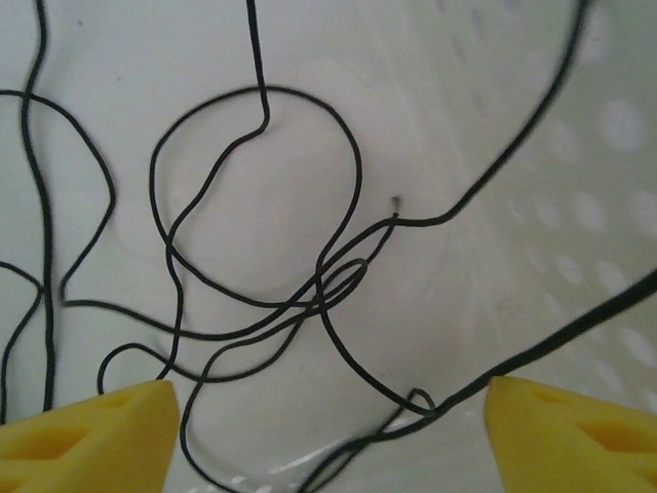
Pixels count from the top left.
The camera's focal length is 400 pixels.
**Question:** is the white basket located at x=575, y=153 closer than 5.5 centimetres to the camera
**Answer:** no

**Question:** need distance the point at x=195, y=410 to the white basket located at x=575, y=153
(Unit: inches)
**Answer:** 6.2 inches

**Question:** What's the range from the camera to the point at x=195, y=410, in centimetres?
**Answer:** 14.7 centimetres

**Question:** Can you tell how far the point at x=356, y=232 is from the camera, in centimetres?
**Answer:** 13.5 centimetres

